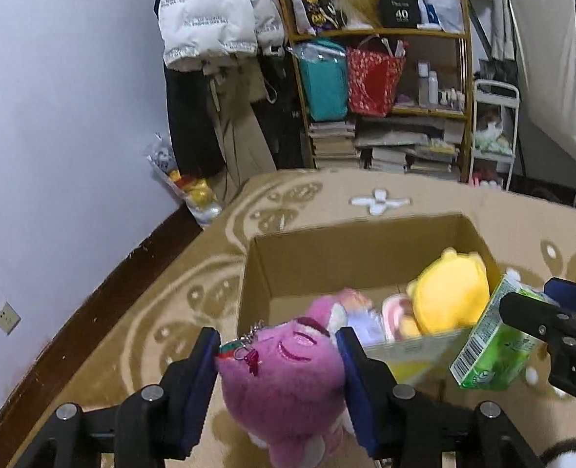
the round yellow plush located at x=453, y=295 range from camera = 23.0 cm.
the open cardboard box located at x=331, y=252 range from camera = 33.5 cm.
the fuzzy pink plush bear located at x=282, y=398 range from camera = 8.5 cm.
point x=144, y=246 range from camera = 124.1 cm.
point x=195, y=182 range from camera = 122.5 cm.
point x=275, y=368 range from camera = 8.9 cm.
